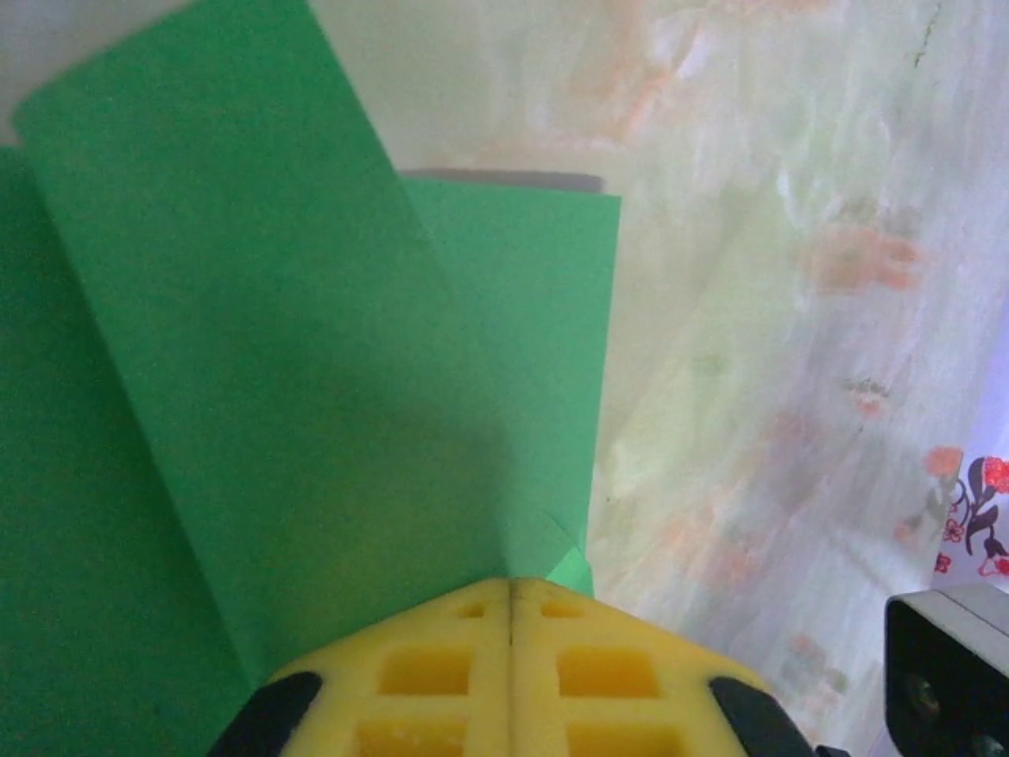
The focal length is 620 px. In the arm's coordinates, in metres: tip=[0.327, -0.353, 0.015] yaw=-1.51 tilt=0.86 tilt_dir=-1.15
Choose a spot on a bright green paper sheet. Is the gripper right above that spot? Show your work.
Bright green paper sheet: at (355, 350)
Where the gripper would land: (510, 571)
Gap right in the picture ≈ -0.026 m
Gap up in the picture ≈ 0.039 m
Picture right, in the arm's axes = (cos(yaw), sin(yaw)) = (cos(-1.51), sin(-1.51)) = (0.061, -0.998)
Picture up, in the arm's axes = (-sin(yaw), cos(yaw)) = (0.998, 0.061)
Move = gap right * picture right + gap up * picture up = -0.026 * (0.061, -0.998) + 0.039 * (0.998, 0.061) = (0.037, 0.028) m
Target = tip + move = (0.327, -0.353) + (0.037, 0.028) = (0.364, -0.325) m
Distance to move = sqrt(0.037^2 + 0.028^2) = 0.046 m
Lined up (within 0.02 m)? 0.046 >= 0.02, so no
